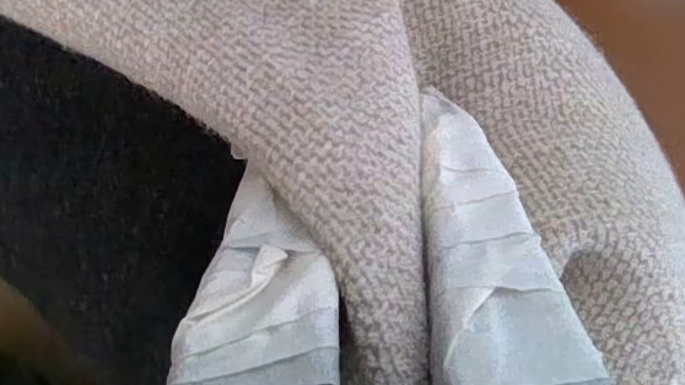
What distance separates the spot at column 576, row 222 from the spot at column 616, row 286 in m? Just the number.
0.012

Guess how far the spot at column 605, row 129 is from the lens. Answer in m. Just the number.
0.139

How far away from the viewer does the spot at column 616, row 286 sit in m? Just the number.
0.133

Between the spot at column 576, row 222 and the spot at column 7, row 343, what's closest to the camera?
spot at column 576, row 222

